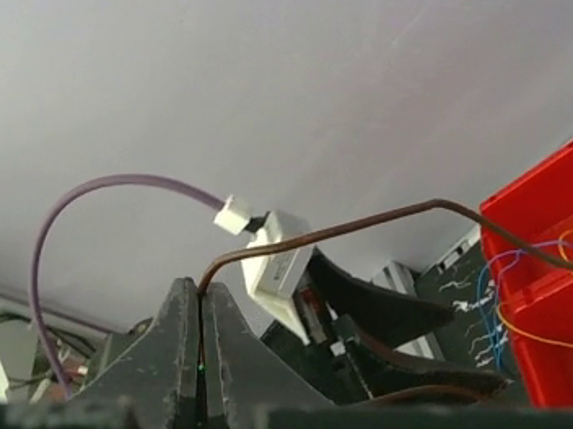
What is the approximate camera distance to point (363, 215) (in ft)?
2.669

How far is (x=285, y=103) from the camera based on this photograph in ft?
2.272

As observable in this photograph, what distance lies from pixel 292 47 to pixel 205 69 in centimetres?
9.1

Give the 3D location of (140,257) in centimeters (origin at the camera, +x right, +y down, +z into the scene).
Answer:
(-18.6, 5.5, 80.0)

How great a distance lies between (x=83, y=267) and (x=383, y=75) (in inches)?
17.10

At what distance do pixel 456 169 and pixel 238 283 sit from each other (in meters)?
0.310

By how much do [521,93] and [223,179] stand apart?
0.343 meters

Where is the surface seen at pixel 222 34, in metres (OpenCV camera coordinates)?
(-0.065, -0.180, 0.631)

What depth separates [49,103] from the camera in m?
0.647

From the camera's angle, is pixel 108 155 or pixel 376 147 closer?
pixel 108 155

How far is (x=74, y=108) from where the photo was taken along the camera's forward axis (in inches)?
25.77

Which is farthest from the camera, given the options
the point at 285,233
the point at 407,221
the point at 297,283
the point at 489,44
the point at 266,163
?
the point at 407,221

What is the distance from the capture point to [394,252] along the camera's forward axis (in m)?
0.862

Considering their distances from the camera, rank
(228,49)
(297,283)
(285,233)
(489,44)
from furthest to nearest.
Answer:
1. (489,44)
2. (228,49)
3. (297,283)
4. (285,233)

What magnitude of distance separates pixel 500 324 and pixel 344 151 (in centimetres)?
24.8

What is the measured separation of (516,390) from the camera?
2.133 feet

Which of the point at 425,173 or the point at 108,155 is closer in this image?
the point at 108,155

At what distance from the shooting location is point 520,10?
665mm

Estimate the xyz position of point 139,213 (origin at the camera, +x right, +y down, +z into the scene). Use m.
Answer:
(-0.178, -0.001, 0.755)

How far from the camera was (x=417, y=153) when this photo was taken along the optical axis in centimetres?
76.2

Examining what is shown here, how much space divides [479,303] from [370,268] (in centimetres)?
18.0

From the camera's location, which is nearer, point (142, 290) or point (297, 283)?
point (297, 283)

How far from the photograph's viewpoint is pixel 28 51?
60.6cm
